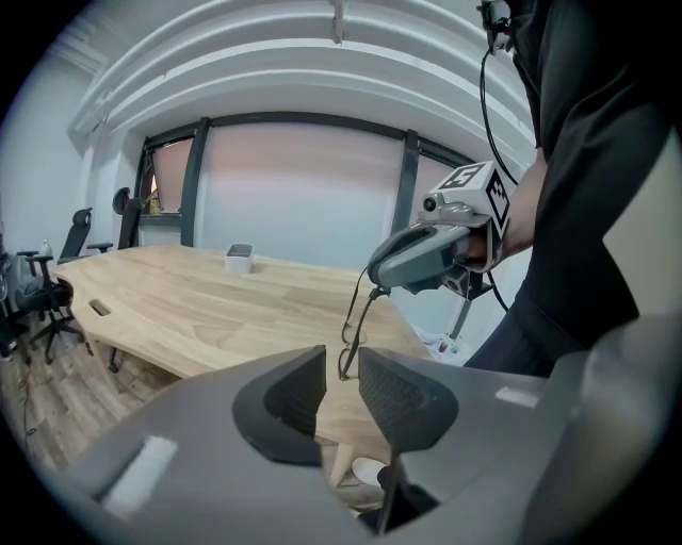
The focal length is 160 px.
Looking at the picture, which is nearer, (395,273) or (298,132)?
(395,273)

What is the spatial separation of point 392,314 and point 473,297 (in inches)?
10.25

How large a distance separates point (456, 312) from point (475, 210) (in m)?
1.683

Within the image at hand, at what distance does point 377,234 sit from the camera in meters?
1.222

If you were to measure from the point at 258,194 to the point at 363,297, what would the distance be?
1.142 meters

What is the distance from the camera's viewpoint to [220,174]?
1.035 metres

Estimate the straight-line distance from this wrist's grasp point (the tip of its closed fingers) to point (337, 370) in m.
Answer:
0.141

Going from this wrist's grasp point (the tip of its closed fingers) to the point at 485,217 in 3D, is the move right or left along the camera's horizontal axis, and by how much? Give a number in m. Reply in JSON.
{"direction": "right", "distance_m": 0.138}

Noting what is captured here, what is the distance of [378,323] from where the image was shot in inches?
14.39

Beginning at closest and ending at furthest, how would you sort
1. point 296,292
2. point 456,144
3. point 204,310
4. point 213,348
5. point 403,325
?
point 213,348
point 204,310
point 403,325
point 296,292
point 456,144

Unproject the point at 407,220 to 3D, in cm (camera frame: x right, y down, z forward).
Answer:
(50.0, -36.5, 111.8)

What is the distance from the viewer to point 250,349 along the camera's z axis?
0.218 metres

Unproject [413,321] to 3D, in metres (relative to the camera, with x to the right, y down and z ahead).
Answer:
(0.680, 0.485, 1.372)

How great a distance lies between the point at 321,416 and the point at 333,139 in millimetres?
1448

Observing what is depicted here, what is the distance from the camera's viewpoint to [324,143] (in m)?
1.026

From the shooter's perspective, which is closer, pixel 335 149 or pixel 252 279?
pixel 252 279

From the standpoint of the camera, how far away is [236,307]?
0.322m

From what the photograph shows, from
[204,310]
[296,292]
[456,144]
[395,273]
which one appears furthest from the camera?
[456,144]

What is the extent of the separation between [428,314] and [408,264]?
1.506 m

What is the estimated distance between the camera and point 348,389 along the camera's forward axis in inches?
7.24

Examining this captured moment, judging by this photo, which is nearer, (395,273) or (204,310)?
(395,273)

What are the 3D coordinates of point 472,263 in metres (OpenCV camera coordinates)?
(0.155, -0.007, 0.158)

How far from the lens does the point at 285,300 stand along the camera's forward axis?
0.400 metres

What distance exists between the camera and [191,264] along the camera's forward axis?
0.510 meters

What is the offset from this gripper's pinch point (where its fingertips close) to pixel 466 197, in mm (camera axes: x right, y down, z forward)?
(128, -132, 29)

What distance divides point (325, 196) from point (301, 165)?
0.307 metres

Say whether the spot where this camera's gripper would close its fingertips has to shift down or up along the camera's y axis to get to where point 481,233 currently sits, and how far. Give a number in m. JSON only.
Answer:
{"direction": "up", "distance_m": 0.093}
